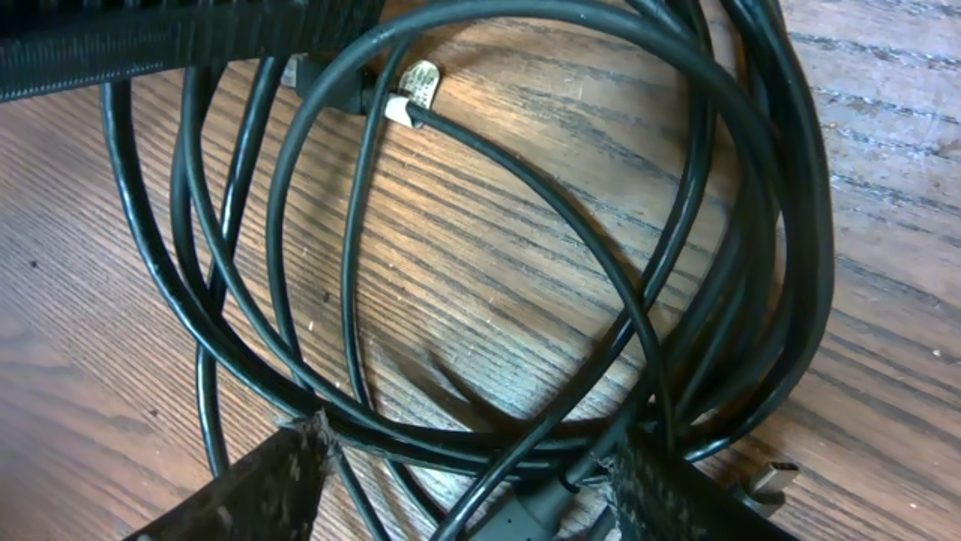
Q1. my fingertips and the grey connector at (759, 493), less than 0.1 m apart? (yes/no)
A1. yes

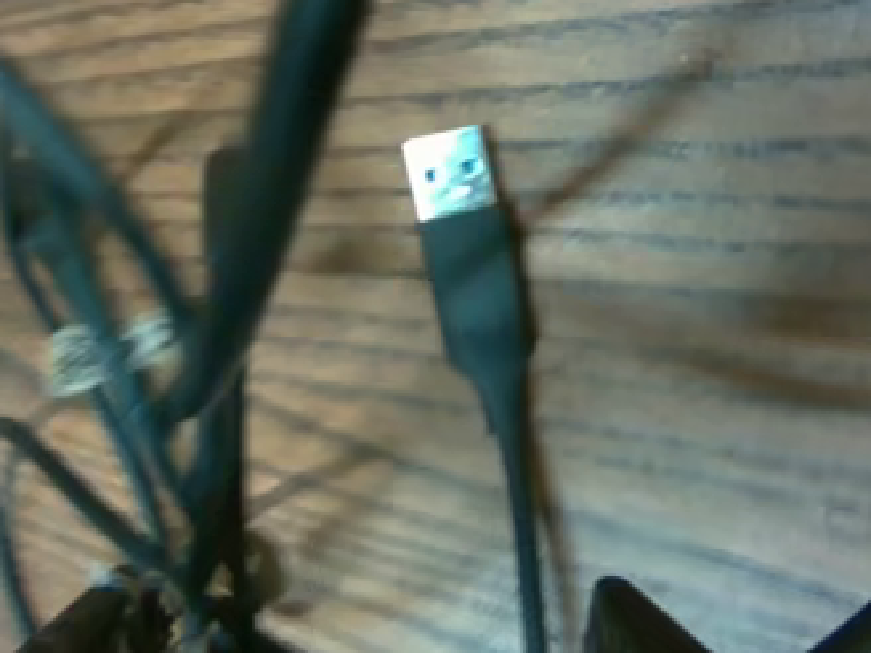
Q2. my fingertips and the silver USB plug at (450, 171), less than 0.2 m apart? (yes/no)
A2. yes

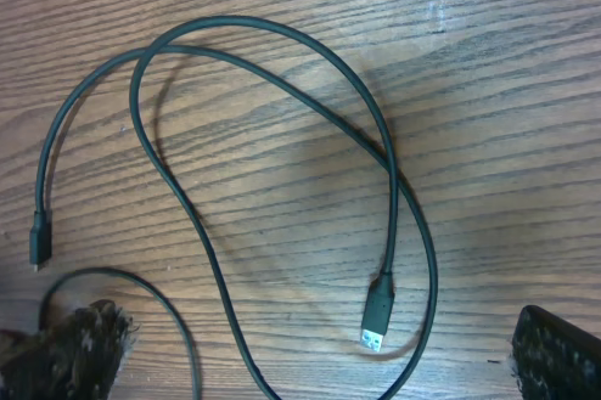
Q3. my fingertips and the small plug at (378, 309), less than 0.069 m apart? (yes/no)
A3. no

